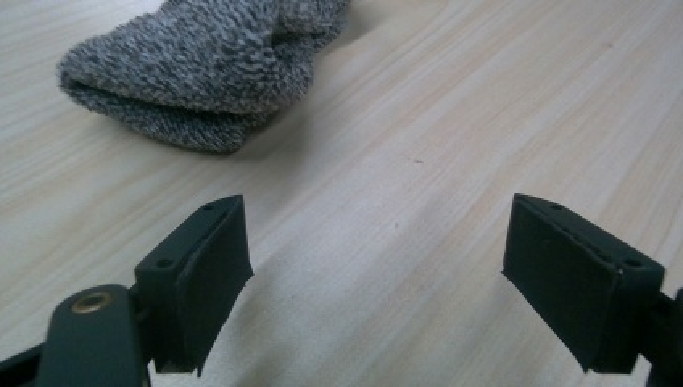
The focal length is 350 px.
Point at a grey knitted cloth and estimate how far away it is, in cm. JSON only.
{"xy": [192, 73], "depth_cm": 11.5}
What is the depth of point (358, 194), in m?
0.139
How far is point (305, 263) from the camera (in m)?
0.124
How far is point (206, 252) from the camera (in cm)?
7.3
